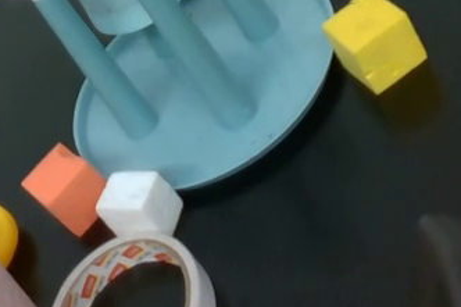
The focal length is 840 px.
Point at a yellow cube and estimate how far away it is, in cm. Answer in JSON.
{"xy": [371, 34], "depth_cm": 38.4}
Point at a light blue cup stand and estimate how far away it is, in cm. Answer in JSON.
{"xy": [214, 67], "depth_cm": 40.7}
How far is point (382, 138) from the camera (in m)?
0.38
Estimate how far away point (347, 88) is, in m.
0.41
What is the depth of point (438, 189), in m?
0.34
